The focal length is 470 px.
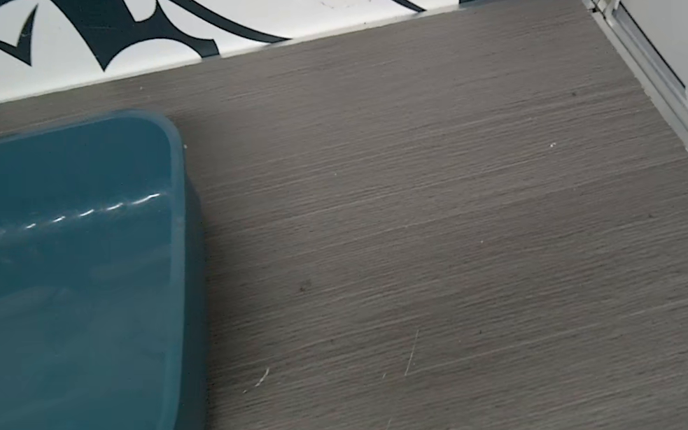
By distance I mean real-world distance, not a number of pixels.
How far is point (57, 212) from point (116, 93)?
164mm

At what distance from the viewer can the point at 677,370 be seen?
242mm

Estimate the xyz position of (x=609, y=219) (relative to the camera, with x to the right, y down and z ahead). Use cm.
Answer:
(18.4, 0.3, 30.3)

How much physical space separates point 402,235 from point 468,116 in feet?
0.40

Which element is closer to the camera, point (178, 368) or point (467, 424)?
point (178, 368)

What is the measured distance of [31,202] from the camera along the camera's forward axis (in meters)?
0.37

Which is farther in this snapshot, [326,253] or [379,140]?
[379,140]

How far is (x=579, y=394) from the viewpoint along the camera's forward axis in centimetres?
24.8

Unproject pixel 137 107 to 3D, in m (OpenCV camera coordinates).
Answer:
(-0.189, -0.095, 0.475)

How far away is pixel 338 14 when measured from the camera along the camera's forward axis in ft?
1.64

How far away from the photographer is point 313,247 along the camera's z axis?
13.42 inches

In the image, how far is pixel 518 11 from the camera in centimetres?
44.8

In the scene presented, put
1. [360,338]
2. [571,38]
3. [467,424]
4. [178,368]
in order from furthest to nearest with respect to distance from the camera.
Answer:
[571,38], [360,338], [467,424], [178,368]

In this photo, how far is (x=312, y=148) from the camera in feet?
1.30

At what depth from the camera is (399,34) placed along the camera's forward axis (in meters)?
0.46

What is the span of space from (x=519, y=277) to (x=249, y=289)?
0.18 meters

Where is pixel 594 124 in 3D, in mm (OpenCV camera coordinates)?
(202, -68, 353)

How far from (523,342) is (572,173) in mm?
133

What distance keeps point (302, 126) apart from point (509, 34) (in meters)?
0.21

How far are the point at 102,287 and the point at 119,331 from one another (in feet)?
0.12

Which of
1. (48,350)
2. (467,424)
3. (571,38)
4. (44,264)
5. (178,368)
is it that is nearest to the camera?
(178,368)

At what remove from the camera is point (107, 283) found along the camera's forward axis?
0.35m
